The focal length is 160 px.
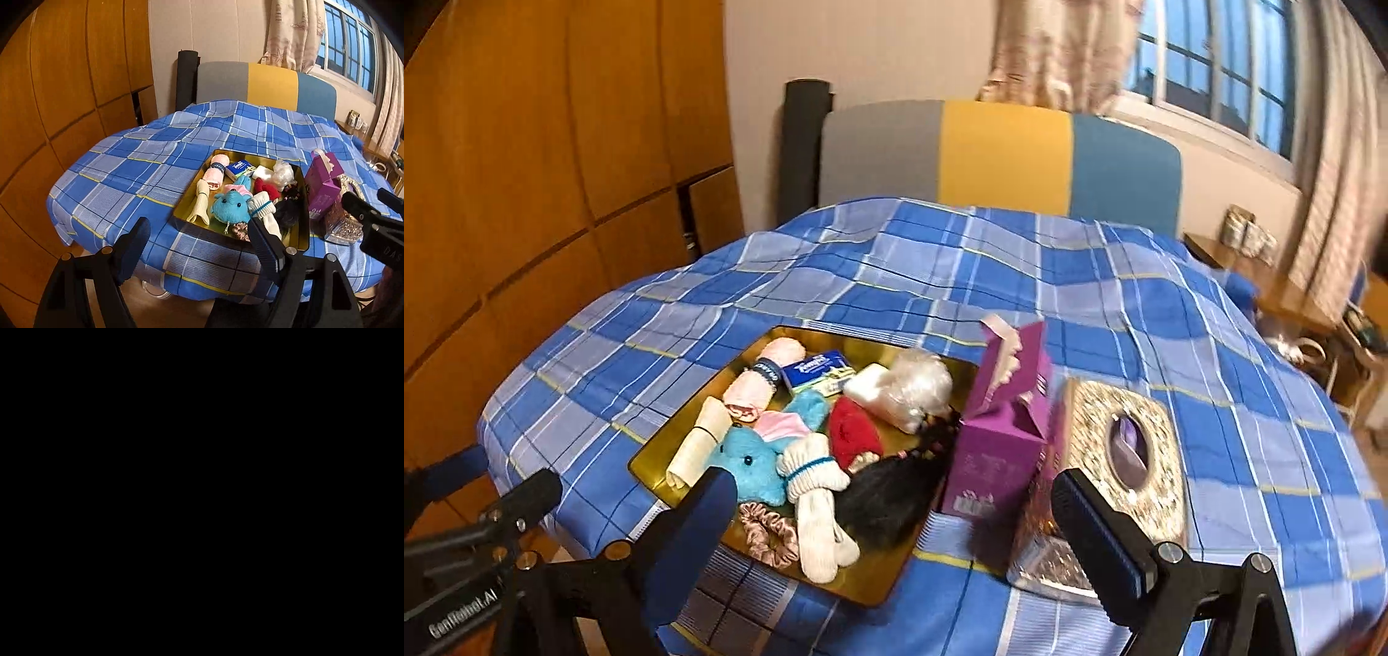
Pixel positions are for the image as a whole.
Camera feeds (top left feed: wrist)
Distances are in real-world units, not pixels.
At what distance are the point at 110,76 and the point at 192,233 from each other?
1.079m

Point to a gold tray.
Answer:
[304,217]

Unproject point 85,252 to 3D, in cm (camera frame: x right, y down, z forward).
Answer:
(-75.3, 50.6, 74.5)

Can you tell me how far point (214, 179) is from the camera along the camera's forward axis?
39.6 centimetres

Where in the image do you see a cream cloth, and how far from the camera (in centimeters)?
[201, 201], 32.7 centimeters

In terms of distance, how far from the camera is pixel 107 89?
77.7cm

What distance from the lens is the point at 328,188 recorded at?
0.237 metres

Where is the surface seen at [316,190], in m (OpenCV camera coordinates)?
(0.252, 0.031, 0.260)

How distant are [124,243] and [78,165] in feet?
2.333

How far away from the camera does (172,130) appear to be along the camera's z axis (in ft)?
2.414

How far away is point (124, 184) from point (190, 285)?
1.152 feet

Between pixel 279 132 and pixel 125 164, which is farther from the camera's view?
pixel 279 132

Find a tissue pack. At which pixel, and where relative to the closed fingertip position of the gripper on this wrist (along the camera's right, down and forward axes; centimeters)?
(239, 168), offset (11.6, -5.8, 28.9)

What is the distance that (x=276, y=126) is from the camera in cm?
71.5

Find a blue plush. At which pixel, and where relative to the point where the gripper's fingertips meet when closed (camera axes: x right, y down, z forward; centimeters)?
(228, 207), offset (6.0, 2.6, 16.8)

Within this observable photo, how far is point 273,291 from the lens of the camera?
20.8 cm

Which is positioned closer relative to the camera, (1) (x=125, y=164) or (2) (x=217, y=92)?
(1) (x=125, y=164)

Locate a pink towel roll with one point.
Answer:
(217, 172)

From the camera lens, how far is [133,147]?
24.88 inches

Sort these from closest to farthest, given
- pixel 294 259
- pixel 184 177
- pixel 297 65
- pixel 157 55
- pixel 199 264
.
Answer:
1. pixel 294 259
2. pixel 199 264
3. pixel 184 177
4. pixel 297 65
5. pixel 157 55

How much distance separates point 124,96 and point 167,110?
58.3cm

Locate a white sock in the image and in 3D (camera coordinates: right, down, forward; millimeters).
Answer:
(262, 207), at (129, 62, 289)

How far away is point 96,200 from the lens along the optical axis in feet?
1.308
